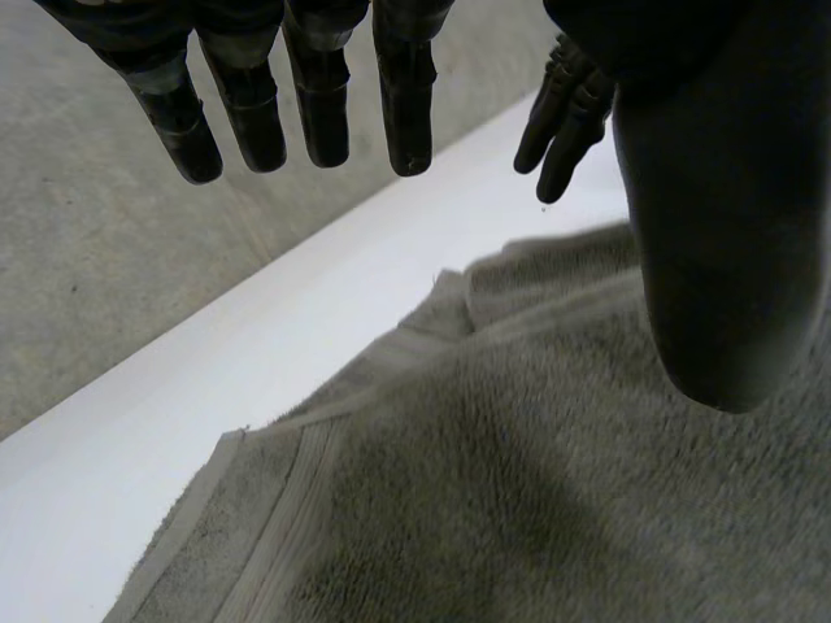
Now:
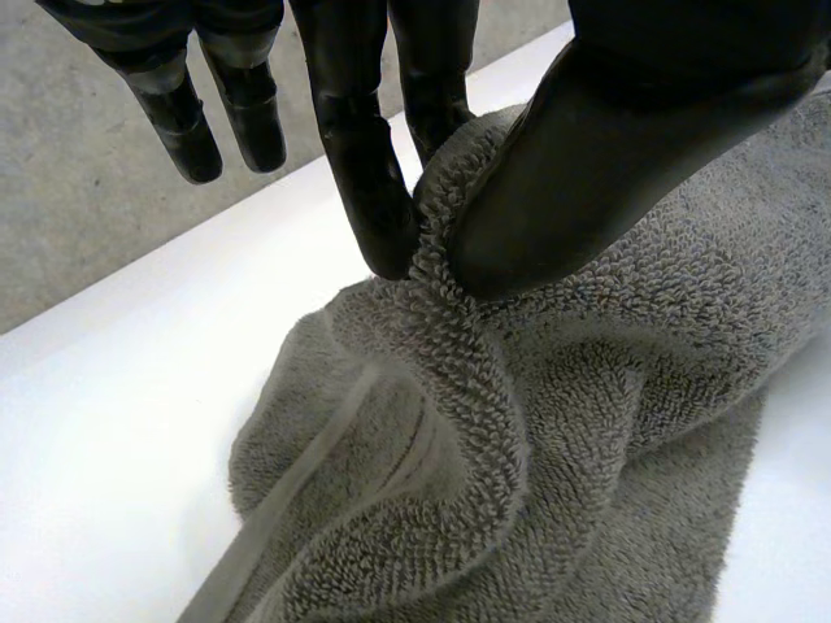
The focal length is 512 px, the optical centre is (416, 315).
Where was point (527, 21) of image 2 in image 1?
[503, 90]
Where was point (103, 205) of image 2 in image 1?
[81, 312]
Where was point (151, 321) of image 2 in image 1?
[122, 435]
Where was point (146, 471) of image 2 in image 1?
out of view
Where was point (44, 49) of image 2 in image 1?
[18, 165]
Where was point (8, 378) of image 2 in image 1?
out of view
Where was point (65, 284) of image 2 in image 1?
[43, 397]
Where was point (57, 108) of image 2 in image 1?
[32, 220]
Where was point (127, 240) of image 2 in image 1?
[108, 345]
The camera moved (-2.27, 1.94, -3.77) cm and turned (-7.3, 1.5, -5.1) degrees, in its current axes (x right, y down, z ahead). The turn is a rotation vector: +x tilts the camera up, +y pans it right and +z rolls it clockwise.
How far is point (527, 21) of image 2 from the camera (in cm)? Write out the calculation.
Same point in image 1: (503, 90)
Lens distortion: small
With the camera's turn undone = (503, 90) rotated by (7.3, -1.5, 5.1) degrees = (518, 17)
Disparity in x = 518 - 527 = -9 px, too small to triangulate
Depth by eye ~ 87.2 cm
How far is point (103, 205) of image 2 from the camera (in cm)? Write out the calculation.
Same point in image 1: (81, 312)
Lens distortion: small
With the camera's turn undone = (81, 312) rotated by (7.3, -1.5, 5.1) degrees = (62, 214)
Disparity in x = 62 - 103 = -41 px
Pixels from centre = 62 - 416 = -354 px
Depth = (focal length * move right - pixels from centre * move ahead) / disparity = (512 * (-2.27) - (-354) * (-3.77)) / (-41) = (-1162.24 - 1334.58) / (-41) = -2496.82 / (-41) = 60.9 cm
